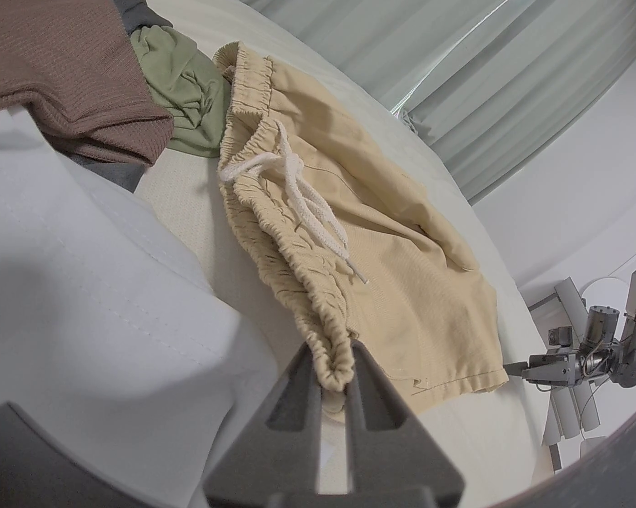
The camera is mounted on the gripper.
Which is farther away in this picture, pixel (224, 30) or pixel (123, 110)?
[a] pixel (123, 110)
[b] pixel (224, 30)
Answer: [b]
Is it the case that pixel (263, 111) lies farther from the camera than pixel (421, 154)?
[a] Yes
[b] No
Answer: [b]
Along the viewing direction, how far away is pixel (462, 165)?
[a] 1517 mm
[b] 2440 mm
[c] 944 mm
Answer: [a]
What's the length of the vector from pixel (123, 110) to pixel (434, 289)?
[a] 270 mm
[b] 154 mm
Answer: [a]
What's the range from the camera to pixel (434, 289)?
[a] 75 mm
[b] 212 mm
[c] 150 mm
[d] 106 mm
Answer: [b]
